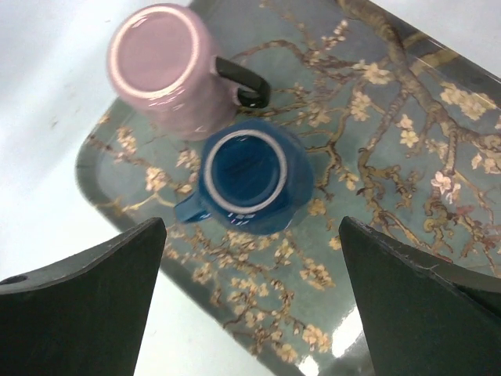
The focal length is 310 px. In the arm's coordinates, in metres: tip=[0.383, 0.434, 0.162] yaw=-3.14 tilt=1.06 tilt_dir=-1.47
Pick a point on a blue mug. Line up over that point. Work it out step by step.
Blue mug: pixel (256, 179)
Where the gripper would land: (262, 227)
Offset right in the image ≈ -0.001 m
Offset up in the image ≈ 0.026 m
Image right, in the arm's axes = (cos(yaw), sin(yaw)) = (cos(-3.14), sin(-3.14)) = (-1.000, -0.002)
Image up, in the arm's axes = (-sin(yaw), cos(yaw)) = (0.002, -1.000)
Move = offset right * image right + offset up * image up = -0.001 * (-1.000, -0.002) + 0.026 * (0.002, -1.000) = (0.001, -0.026) m
Target = tip + move = (0.383, 0.434) + (0.001, -0.026) = (0.384, 0.408) m
Distance to move = sqrt(0.001^2 + (-0.026)^2) = 0.026 m
Lined up to begin with (within 0.02 m)? 0.026 >= 0.02, so no
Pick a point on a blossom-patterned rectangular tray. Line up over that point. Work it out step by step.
Blossom-patterned rectangular tray: pixel (394, 115)
Where the gripper would land: (262, 227)
Offset right in the image ≈ 0.105 m
Offset up in the image ≈ 0.101 m
Image right, in the arm's axes = (cos(yaw), sin(yaw)) = (cos(-3.14), sin(-3.14)) = (-1.000, -0.002)
Image up, in the arm's axes = (-sin(yaw), cos(yaw)) = (0.002, -1.000)
Move = offset right * image right + offset up * image up = 0.105 * (-1.000, -0.002) + 0.101 * (0.002, -1.000) = (-0.105, -0.101) m
Target = tip + move = (0.383, 0.434) + (-0.105, -0.101) = (0.278, 0.333) m
Distance to move = sqrt((-0.105)^2 + (-0.101)^2) = 0.146 m
Lined up to begin with (within 0.02 m)? 0.146 >= 0.02, so no
